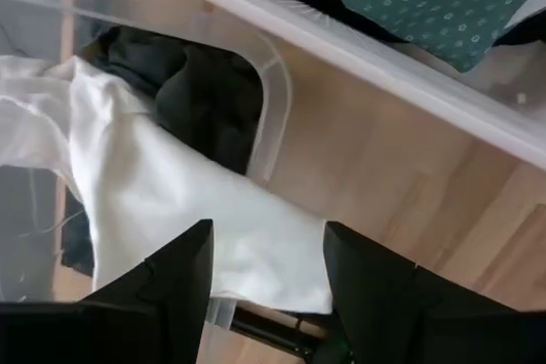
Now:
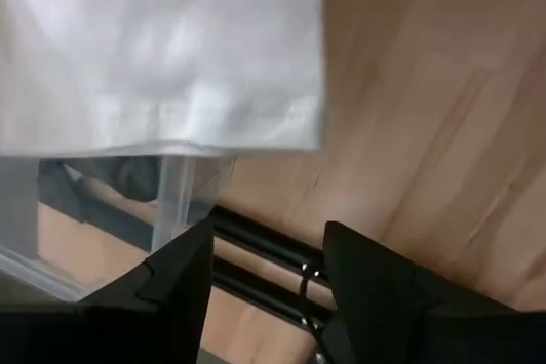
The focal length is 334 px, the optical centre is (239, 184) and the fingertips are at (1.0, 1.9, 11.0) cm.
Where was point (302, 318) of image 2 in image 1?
[295, 347]
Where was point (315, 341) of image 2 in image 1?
[305, 363]
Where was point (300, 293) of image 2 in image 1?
[294, 328]
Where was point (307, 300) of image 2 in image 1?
[300, 332]
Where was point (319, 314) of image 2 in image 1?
[309, 342]
